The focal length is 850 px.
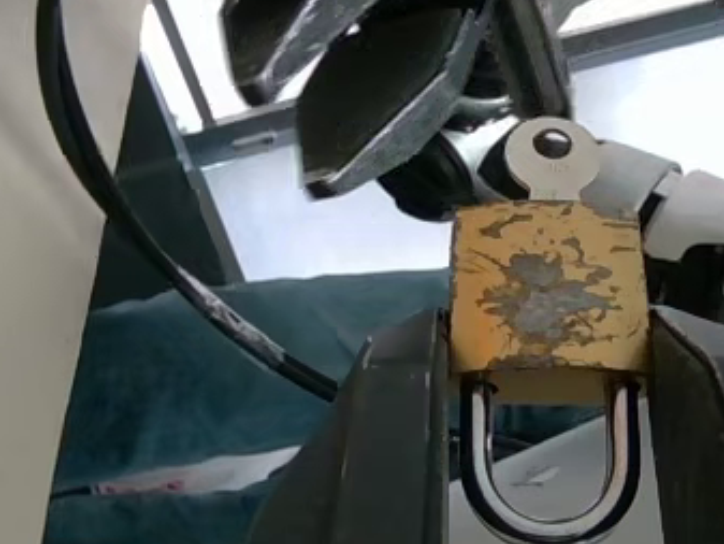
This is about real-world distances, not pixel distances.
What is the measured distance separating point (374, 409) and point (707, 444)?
30 mm

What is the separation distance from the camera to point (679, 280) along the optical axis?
0.34 metres

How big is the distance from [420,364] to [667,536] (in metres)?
0.03

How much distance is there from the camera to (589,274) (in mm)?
100

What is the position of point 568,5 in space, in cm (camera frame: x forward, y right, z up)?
(18.1, 4.5, 5.8)

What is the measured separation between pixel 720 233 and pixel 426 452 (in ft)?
0.95

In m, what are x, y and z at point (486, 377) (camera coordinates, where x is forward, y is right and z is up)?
(0.095, 0.014, -0.012)

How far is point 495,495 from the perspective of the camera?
86 mm

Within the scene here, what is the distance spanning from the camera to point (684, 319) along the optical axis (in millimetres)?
94

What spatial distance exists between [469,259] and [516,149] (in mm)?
25

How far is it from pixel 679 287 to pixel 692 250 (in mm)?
16

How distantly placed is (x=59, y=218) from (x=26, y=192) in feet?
0.06

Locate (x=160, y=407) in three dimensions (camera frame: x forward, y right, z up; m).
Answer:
(0.831, -0.189, -0.128)

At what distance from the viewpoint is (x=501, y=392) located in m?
0.10

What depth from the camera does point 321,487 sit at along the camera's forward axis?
69mm

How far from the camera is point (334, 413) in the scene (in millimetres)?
78

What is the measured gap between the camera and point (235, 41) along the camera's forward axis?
11.6cm

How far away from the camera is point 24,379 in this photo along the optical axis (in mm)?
252
